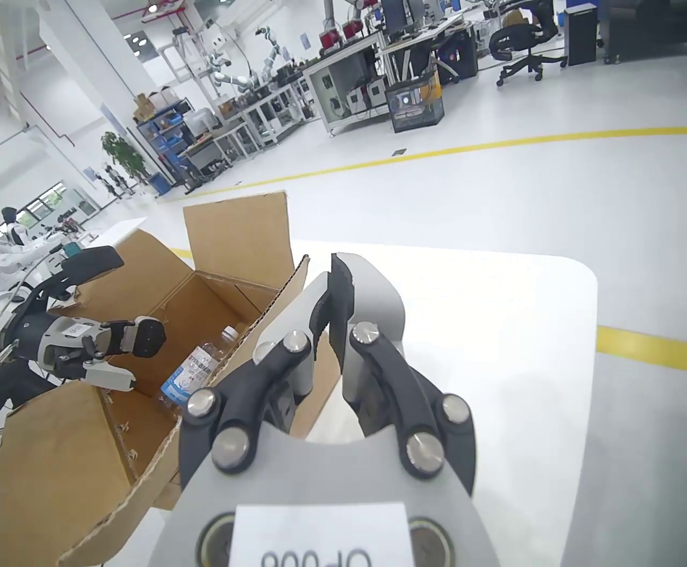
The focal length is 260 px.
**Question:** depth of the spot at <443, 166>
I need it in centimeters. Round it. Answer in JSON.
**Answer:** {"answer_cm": 190}

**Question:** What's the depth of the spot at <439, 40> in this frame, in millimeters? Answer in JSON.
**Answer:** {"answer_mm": 2643}

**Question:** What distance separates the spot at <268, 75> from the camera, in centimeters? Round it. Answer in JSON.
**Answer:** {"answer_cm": 437}

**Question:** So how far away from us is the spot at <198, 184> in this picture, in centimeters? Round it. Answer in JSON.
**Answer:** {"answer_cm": 492}

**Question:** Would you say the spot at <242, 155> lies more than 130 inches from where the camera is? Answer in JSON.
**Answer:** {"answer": true}

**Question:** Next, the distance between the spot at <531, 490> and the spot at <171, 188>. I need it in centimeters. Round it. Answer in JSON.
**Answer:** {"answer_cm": 684}

